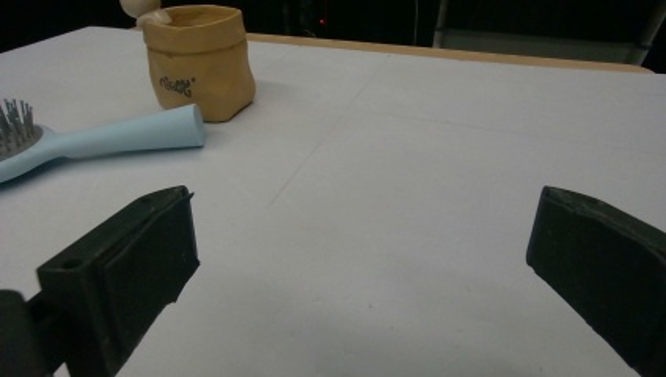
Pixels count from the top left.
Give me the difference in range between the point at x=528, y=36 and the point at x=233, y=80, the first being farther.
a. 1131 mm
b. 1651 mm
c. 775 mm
a. 1131 mm
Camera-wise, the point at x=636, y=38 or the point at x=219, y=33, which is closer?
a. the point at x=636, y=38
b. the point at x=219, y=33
b. the point at x=219, y=33
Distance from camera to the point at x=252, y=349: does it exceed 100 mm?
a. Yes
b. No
a. Yes
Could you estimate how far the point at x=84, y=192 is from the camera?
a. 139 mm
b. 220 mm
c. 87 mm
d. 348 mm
b. 220 mm
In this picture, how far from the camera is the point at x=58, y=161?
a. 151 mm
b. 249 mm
b. 249 mm
